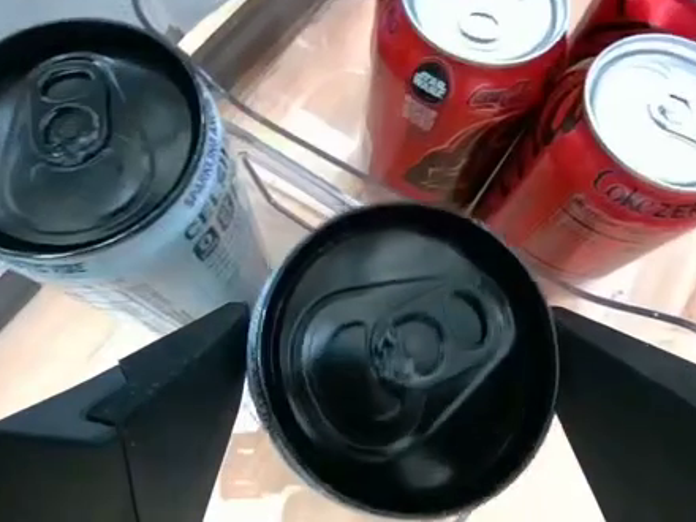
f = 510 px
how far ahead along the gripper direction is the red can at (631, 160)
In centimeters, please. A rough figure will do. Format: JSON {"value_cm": 5}
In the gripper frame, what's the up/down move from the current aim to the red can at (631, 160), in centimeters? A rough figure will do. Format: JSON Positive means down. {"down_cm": -3}
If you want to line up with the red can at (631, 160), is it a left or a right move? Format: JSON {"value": "right"}
